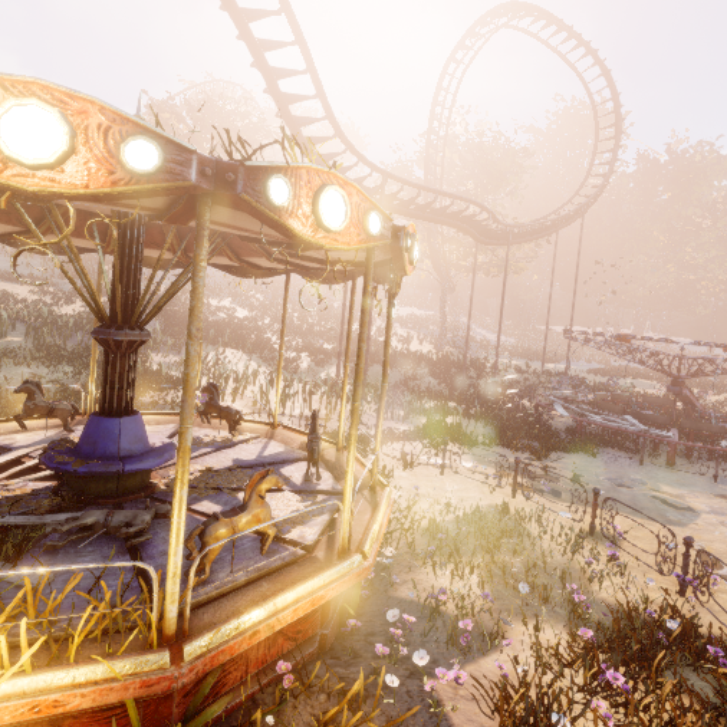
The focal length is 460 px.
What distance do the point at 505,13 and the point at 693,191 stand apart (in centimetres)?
6446

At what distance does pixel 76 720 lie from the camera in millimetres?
3750

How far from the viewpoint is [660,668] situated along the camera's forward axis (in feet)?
17.2

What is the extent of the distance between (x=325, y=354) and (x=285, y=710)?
81.5ft

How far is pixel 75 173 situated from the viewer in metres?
2.88

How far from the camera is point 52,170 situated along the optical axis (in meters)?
2.84

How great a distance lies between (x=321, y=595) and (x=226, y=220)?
3.63 meters

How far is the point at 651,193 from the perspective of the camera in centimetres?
6760

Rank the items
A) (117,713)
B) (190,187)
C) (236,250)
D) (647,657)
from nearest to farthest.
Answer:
1. (190,187)
2. (117,713)
3. (647,657)
4. (236,250)

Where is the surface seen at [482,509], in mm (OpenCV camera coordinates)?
(2645, 3183, 10259)

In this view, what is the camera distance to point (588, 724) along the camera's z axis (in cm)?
494

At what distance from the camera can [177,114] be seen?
30.4 m

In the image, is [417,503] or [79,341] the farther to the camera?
[79,341]

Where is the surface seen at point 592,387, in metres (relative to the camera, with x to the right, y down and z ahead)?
(15.18, 1.50, 29.65)

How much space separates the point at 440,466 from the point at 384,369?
20.1 ft

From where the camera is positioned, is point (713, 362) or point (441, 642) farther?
point (713, 362)

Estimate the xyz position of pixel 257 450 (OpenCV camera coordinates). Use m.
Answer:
(-1.95, 1.59, 8.88)

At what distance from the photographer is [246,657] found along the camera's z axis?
454 cm

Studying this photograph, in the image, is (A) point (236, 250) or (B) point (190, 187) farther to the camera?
(A) point (236, 250)

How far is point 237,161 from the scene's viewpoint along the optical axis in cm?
326

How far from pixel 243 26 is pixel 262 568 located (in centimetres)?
1396

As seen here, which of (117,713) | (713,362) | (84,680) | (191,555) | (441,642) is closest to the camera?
(84,680)

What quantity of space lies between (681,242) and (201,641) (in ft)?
274
